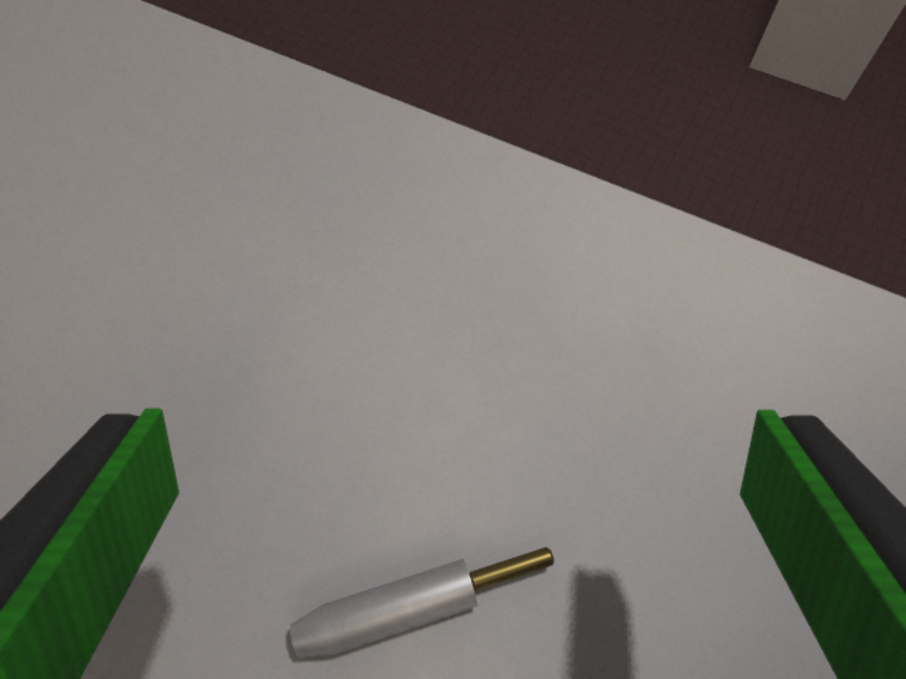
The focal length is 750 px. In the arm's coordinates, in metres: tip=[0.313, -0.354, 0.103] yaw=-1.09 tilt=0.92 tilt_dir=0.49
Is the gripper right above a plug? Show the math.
Plug: at (404, 604)
Going straight down, the gripper lands at: (459, 548)
Error right in the picture ≈ -0.011 m
Error up in the picture ≈ -0.014 m
Picture right, in the arm's axes = (cos(yaw), sin(yaw)) = (cos(-1.09), sin(-1.09)) = (0.462, -0.887)
Picture up, in the arm's axes = (-sin(yaw), cos(yaw)) = (0.887, 0.462)
Move = error right * picture right + error up * picture up = -0.011 * (0.462, -0.887) + (-0.014) * (0.887, 0.462) = (-0.018, 0.003) m
Goal = tip + move = (0.313, -0.354) + (-0.018, 0.003) = (0.295, -0.351) m
Distance to move = sqrt((-0.018)^2 + 0.003^2) = 0.018 m
Lined up (within 0.02 m)? 0.018 < 0.02, so yes
